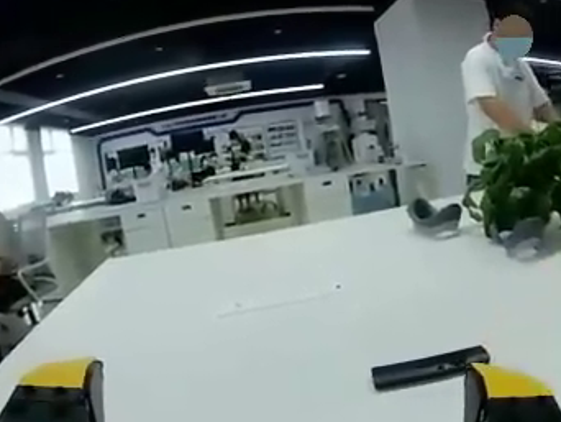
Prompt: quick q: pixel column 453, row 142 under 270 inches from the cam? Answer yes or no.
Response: Yes.

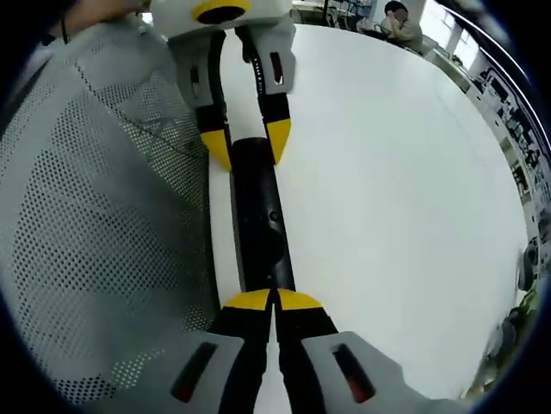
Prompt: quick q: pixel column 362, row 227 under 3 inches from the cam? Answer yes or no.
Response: No.

